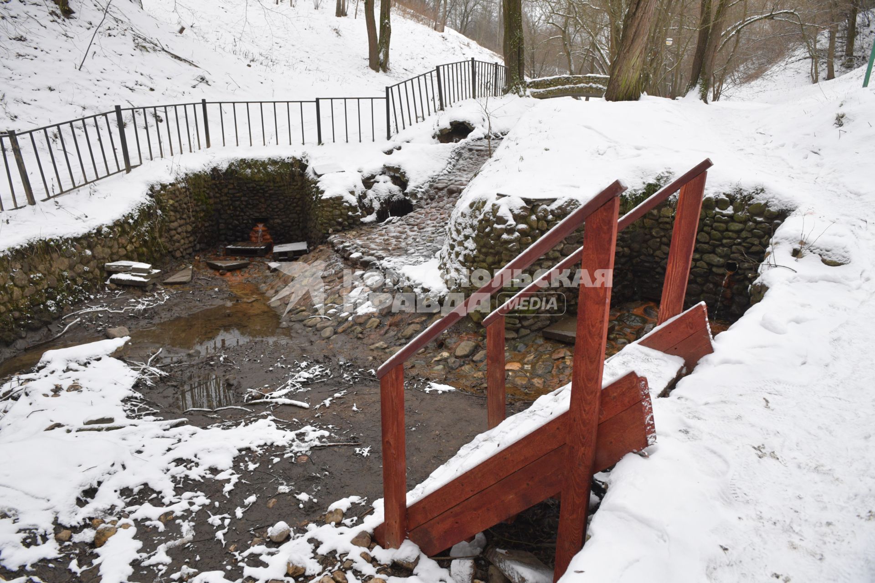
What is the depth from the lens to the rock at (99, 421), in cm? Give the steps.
Edges: (83, 422), (114, 420)
Actual span across the line of sight ≈ 27.3 cm
Apparent span = √((114 − 83)² + (422 − 420)²) = 31 px
Focal length ≈ 480 px
Distance from the camera = focal length × actual span / apparent span = 480 × 27.3 / 31 = 422.7 cm
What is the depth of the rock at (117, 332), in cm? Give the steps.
Edges: (105, 334), (129, 330)
Actual span across the line of sight ≈ 29.9 cm
Apparent span = √((129 − 105)² + (334 − 330)²) = 24 px
Distance from the camera = focal length × actual span / apparent span = 480 × 29.9 / 24 = 598.0 cm
